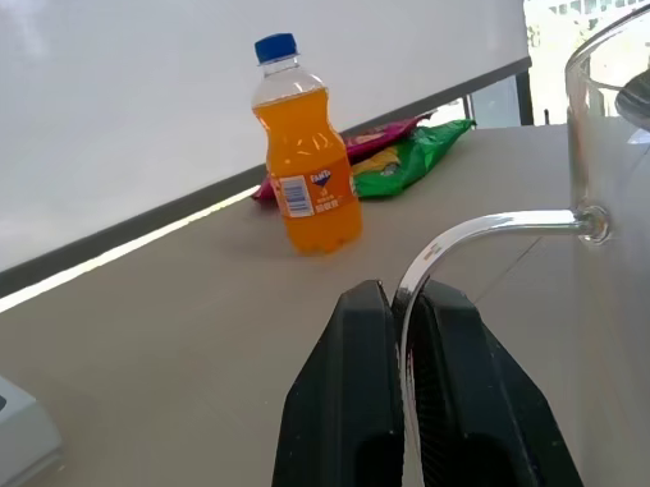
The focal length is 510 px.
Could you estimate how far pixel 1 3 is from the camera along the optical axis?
557 millimetres

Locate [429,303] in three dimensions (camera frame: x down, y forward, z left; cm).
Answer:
(1.0, 8.1, -1.7)

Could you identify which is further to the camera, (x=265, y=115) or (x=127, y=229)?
(x=127, y=229)

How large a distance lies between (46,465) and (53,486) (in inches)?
0.57

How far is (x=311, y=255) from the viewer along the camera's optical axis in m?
0.411

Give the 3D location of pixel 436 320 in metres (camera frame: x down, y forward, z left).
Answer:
(0.012, 0.076, -0.017)

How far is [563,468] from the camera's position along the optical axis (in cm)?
5.9

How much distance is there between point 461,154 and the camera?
1.927ft

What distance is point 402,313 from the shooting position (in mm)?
87

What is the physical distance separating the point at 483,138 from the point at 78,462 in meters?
0.551

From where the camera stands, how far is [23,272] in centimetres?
59.0

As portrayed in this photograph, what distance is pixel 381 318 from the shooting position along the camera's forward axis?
7.7cm

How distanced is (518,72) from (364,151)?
100.9cm

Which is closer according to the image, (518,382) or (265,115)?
(518,382)

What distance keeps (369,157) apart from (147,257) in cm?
25.4

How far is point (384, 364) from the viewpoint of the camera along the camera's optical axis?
0.225 feet

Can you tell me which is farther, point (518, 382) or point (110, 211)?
point (110, 211)

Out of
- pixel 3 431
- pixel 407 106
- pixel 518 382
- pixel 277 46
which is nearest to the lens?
pixel 518 382

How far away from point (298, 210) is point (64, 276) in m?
0.380

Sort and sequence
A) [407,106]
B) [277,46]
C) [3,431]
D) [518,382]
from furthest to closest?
[407,106] > [277,46] > [3,431] > [518,382]

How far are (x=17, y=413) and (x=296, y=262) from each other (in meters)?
0.222

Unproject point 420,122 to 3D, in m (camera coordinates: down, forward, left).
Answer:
(-0.138, 0.572, -0.108)

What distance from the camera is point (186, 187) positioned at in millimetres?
729
